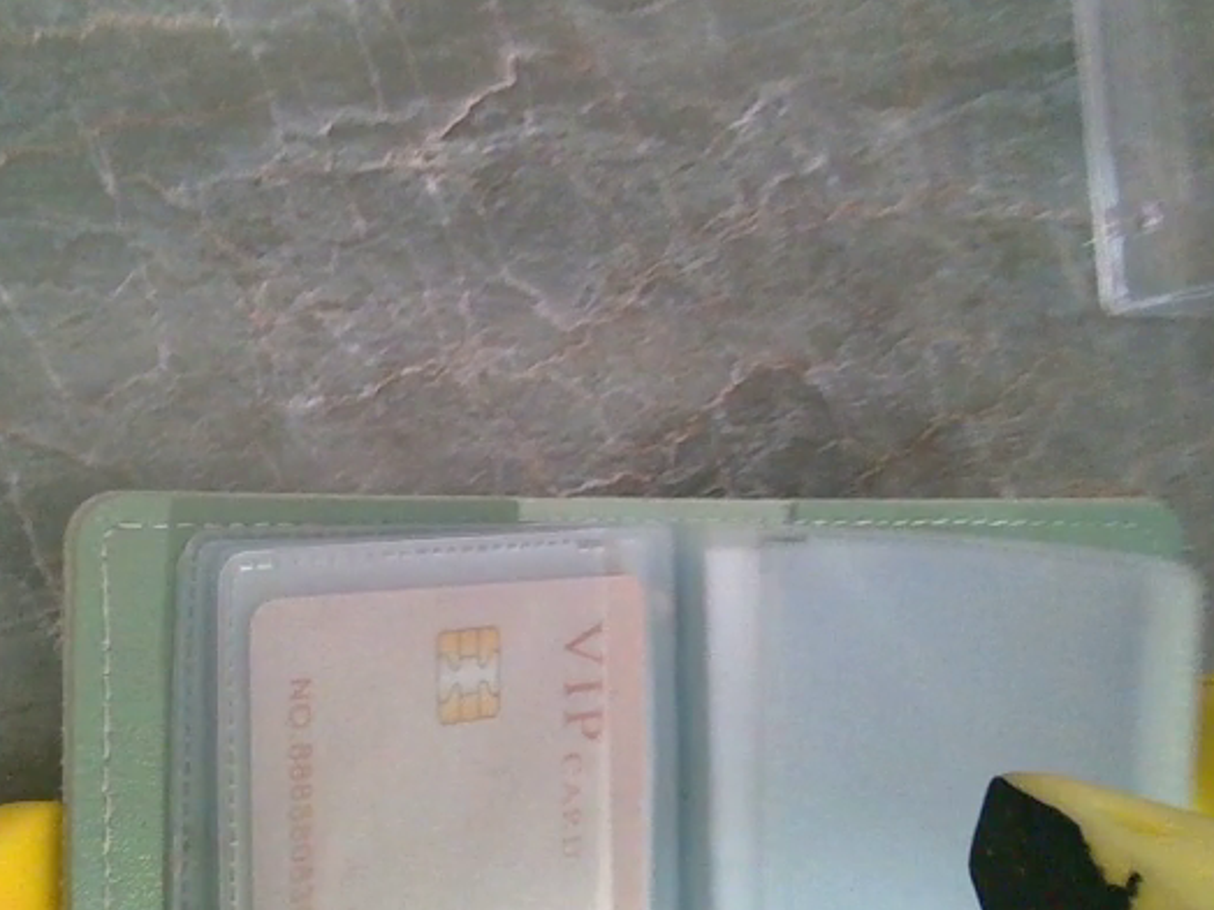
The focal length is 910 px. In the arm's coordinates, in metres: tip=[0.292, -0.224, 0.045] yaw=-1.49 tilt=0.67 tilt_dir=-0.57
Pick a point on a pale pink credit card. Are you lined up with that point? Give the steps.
Pale pink credit card: pixel (422, 809)
Going straight down, the gripper lands at: (466, 785)
Error right in the picture ≈ -0.006 m
Error up in the picture ≈ -0.003 m
Picture right, in the arm's axes = (cos(yaw), sin(yaw)) = (cos(-1.49), sin(-1.49)) = (0.081, -0.997)
Picture up, in the arm's axes = (-sin(yaw), cos(yaw)) = (0.997, 0.081)
Move = error right · picture right + error up · picture up = -0.006 · (0.081, -0.997) + (-0.003) · (0.997, 0.081) = (-0.003, 0.006) m
Target = tip + move = (0.292, -0.224) + (-0.003, 0.006) = (0.289, -0.218) m
Length of the move = √((-0.003)² + 0.006²) = 0.007 m
Lined up (within 0.02 m)? 0.007 < 0.02, so yes
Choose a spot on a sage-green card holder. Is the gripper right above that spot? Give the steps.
Sage-green card holder: pixel (110, 693)
Going straight down, the gripper lands at: (466, 785)
Error right in the picture ≈ -0.039 m
Error up in the picture ≈ 0.012 m
Picture right, in the arm's axes = (cos(yaw), sin(yaw)) = (cos(-1.49), sin(-1.49)) = (0.081, -0.997)
Picture up, in the arm's axes = (-sin(yaw), cos(yaw)) = (0.997, 0.081)
Move = error right · picture right + error up · picture up = -0.039 · (0.081, -0.997) + 0.012 · (0.997, 0.081) = (0.009, 0.040) m
Target = tip + move = (0.292, -0.224) + (0.009, 0.040) = (0.301, -0.184) m
Length of the move = √(0.009² + 0.040²) = 0.041 m
Lined up (within 0.02 m)? 0.041 ≥ 0.02, so no
